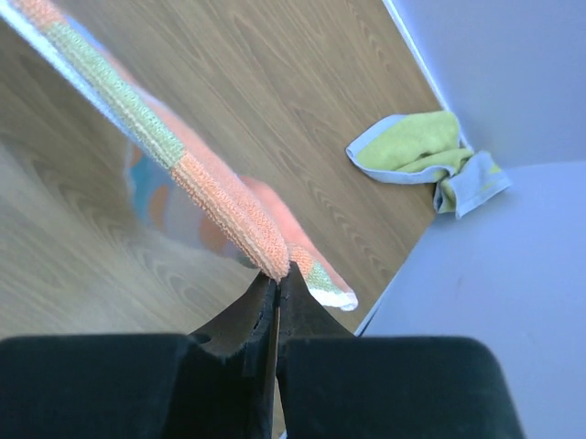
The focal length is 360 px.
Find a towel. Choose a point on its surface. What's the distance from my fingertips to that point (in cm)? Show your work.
Where the fingertips would meet: at (282, 269), depth ≈ 14.9 cm
Towel: at (407, 148), depth ≈ 56.9 cm
Forward = object depth - fingertip depth = 56.9 - 14.9 = 42.0 cm
Right of the fingertips ≈ 18.3 cm
Down from the fingertips ≈ -13.5 cm
Distance = √(forward² + right² + down²) = √(42.0² + 18.3² + (-13.5)²) = 47.8 cm
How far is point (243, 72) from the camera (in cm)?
44.5
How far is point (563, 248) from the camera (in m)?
0.46
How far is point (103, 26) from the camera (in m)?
0.36
